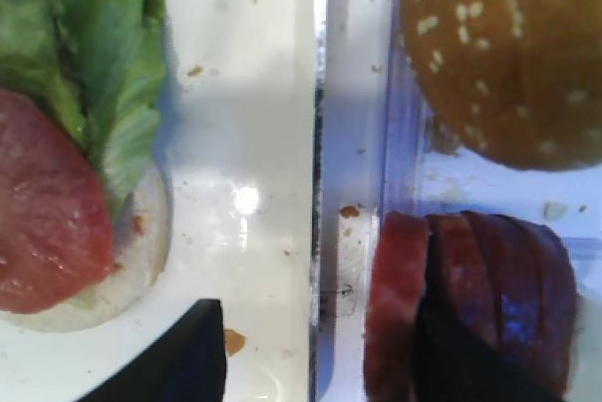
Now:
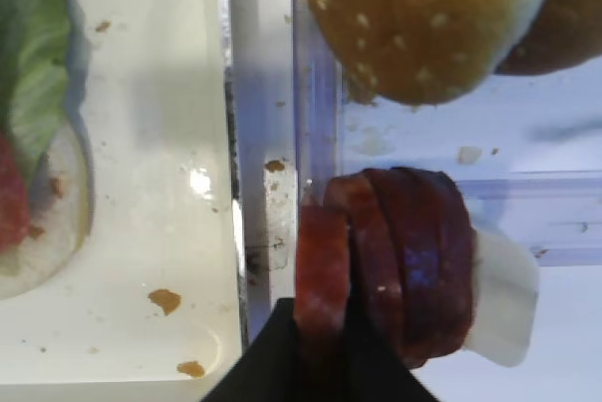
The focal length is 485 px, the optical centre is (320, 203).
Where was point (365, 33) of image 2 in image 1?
[482, 100]
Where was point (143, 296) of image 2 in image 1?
hidden
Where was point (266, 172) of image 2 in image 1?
[340, 217]
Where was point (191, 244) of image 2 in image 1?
[261, 286]
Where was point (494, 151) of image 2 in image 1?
[582, 208]
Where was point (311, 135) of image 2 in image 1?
[389, 183]
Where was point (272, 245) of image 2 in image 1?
[340, 292]
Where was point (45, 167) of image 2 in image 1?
[130, 205]
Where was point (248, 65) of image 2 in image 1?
[334, 113]
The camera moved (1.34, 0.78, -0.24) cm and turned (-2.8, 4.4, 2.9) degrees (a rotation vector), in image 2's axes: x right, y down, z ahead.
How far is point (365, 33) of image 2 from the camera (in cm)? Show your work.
In image 1: (482, 100)
Lens distortion: small
Without the rotation = (482, 100) rotated by (2.8, -4.4, -2.9) degrees = (437, 70)
Disparity in x = 437 - 365 = 72 px
Pixels from centre = 437 - 320 = 117 px
Depth = (focal length * move right - pixels from centre * move ahead) / disparity = (485 * 1.34 - 117 * (-0.24)) / 72 = (649.9 - (-28.08)) / 72 = 677.98 / 72 = 9.4 cm
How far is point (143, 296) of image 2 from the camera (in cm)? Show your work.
In image 1: hidden, so can't triangulate
Estimated depth ~ 18.8 cm
